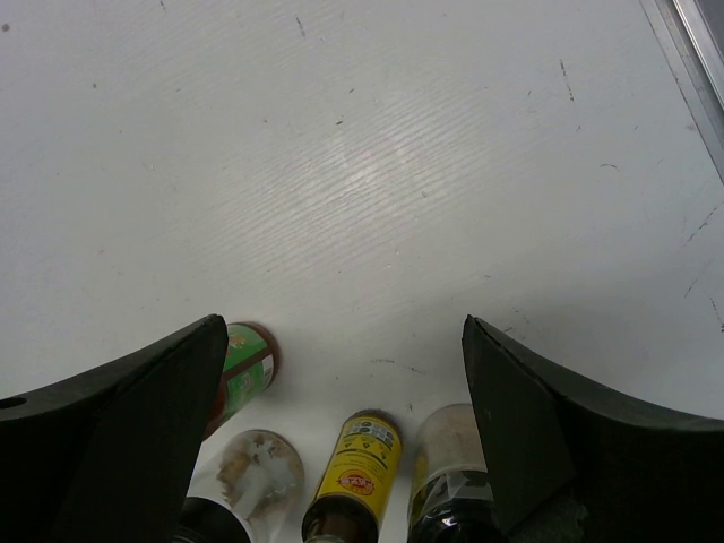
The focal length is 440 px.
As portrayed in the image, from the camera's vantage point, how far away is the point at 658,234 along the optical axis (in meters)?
0.266

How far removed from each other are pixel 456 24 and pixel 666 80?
0.129 metres

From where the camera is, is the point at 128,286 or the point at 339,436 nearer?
the point at 339,436

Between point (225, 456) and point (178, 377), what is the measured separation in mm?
204

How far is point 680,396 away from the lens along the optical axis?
0.270m

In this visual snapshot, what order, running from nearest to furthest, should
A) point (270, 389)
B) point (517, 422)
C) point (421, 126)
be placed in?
point (517, 422), point (421, 126), point (270, 389)

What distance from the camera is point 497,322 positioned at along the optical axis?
28.6cm

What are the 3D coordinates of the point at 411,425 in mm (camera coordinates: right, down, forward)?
(33, 100, 301)

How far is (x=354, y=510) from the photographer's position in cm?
20.2

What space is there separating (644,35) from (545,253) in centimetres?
13.9

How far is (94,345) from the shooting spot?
337mm

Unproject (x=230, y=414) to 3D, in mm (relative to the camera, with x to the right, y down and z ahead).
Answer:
(-73, 76, 245)

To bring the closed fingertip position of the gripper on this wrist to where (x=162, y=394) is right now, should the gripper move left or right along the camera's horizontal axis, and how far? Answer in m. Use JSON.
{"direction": "left", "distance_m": 0.040}

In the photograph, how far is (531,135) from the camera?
0.274 m

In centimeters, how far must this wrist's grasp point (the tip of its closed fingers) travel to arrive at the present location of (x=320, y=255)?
15.7

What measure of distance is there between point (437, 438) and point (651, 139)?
0.717 feet

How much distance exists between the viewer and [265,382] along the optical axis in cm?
29.0

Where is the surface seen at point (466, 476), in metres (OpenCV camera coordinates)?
(0.048, 0.091, 0.203)

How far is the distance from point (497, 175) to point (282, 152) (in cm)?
14.3

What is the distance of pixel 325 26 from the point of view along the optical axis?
28.9cm

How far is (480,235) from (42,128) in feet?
1.085

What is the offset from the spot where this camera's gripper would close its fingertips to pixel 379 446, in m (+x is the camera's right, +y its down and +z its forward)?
(0.016, 0.082, 0.110)

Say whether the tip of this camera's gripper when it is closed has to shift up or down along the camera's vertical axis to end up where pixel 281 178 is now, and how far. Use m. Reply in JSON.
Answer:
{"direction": "up", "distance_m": 0.085}

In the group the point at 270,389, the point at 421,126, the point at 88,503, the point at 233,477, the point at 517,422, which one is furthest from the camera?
the point at 270,389

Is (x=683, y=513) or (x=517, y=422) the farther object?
(x=517, y=422)

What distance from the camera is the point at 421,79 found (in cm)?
28.2

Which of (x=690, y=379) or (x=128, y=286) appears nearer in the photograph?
(x=690, y=379)
